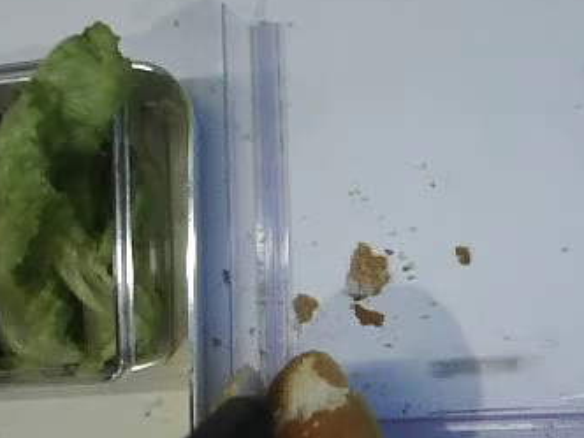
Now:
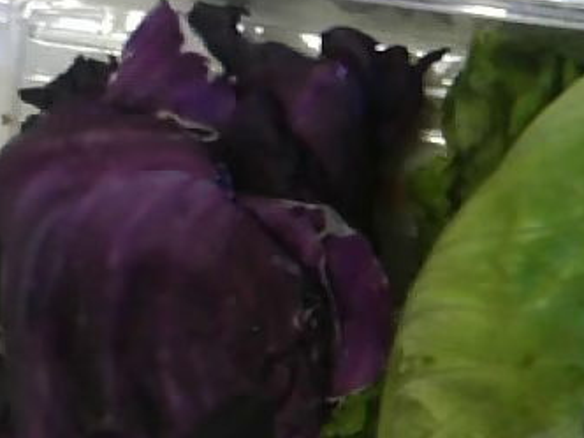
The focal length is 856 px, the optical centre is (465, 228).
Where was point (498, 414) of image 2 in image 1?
[10, 234]
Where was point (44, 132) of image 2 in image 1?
out of view
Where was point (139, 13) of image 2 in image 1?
out of view
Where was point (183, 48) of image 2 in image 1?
out of view
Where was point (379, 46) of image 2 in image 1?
out of view
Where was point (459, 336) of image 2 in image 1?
out of view
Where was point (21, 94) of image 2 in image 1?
out of view
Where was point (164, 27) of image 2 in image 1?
out of view
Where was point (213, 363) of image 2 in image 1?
out of view
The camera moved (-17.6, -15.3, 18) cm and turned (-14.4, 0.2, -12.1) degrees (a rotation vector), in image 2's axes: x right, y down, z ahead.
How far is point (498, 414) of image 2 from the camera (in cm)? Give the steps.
Same point in image 1: (10, 234)
Lens distortion: small
Without the rotation = (10, 234) rotated by (14.4, -0.2, 12.1) degrees = (18, -86)
Shift in y = -86 - 414 = -500 px
Pixels from centre = -86 - 228 = -314 px
Depth = (focal length * move down - pixels from centre * move ahead) / shift = (856 * (-15.3) - (-314) * 18) / (-500) = (-13096.8 - (-5652)) / (-500) = -7444.8 / (-500) = 14.9 cm
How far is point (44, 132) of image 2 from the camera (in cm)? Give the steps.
Same point in image 1: out of view, so can't triangulate
Depth by eye ≈ 17.3 cm
